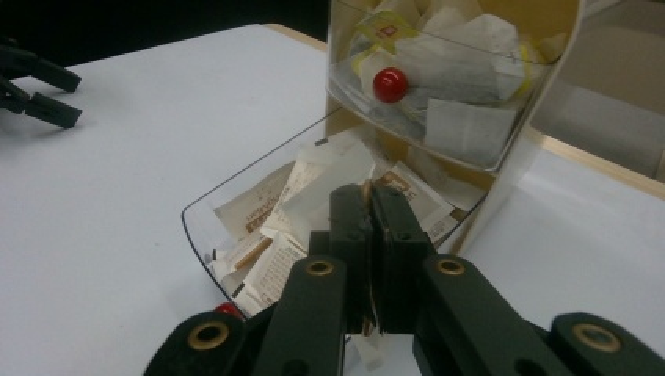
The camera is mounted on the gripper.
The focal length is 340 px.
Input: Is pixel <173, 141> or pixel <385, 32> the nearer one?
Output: Pixel <385, 32>.
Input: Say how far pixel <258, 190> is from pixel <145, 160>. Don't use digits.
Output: Sixteen centimetres.
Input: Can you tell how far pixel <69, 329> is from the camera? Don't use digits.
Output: Twenty centimetres.
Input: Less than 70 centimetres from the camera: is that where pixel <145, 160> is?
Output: Yes.
